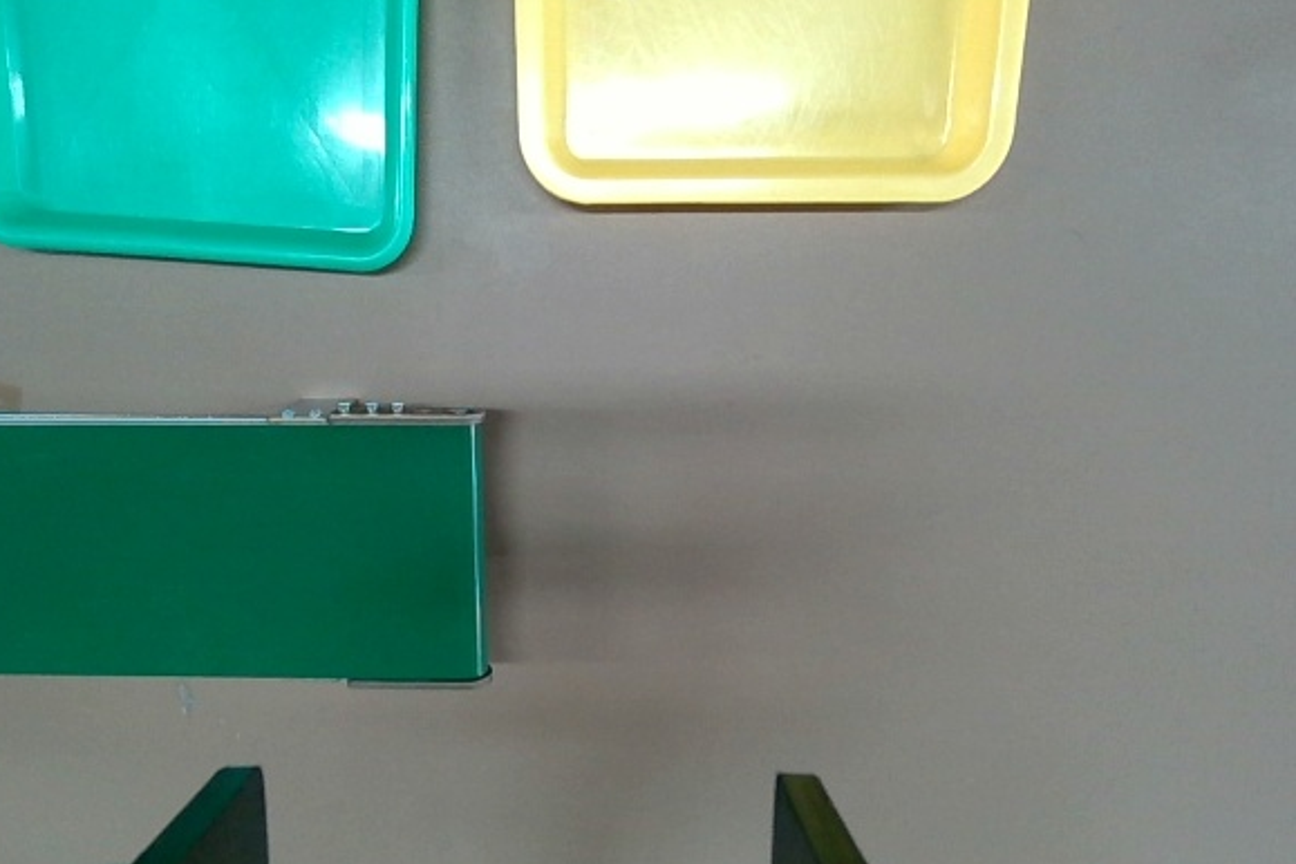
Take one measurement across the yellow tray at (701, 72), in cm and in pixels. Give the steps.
Actual span ≈ 26.5 cm
Edge pixels: (518, 71), (1019, 71)
Span in pixels = 1019 − 518 = 501 px
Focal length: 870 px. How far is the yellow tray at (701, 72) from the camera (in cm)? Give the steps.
Depth = focal length × actual span / span in pixels = 870 × 26.5 / 501 = 46.0 cm
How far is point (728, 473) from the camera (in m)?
0.537
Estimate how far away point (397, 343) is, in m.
0.519
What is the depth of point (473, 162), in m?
0.492
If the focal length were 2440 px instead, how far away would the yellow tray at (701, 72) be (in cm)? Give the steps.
Depth = focal length × actual span / span in pixels = 2440 × 26.5 / 501 = 129.1 cm
